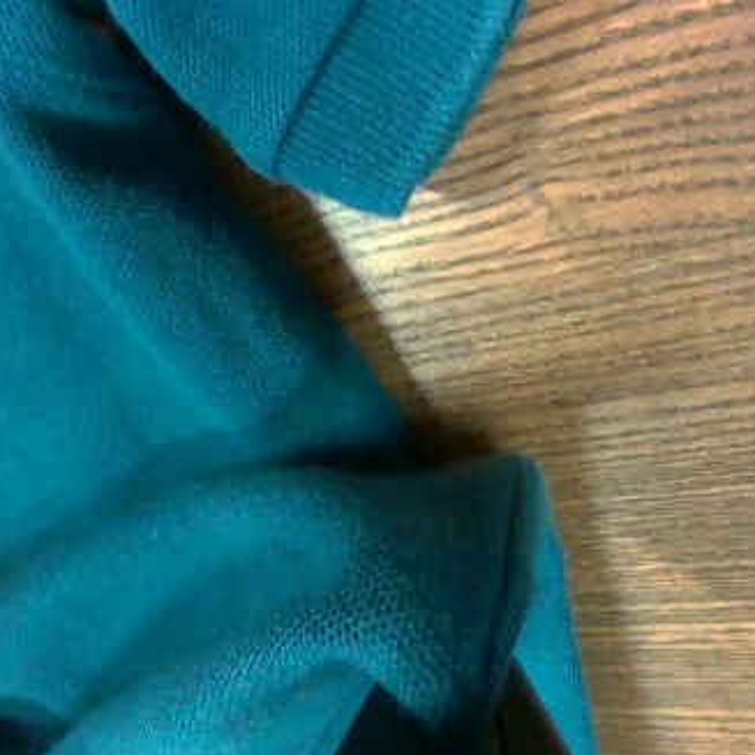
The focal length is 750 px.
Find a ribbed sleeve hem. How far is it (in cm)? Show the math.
Location: (391, 100)
Edge pixels: (331, 52), (462, 121)
Span in pixels = √((462 − 331)² + (121 − 52)²) = 148 px
True span ≈ 2.0 cm
Depth = focal length × true span / span in pixels = 750 × 2.0 / 148 = 10.1 cm
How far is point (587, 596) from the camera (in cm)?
14.4
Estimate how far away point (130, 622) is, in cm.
16.3
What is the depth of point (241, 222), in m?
0.13
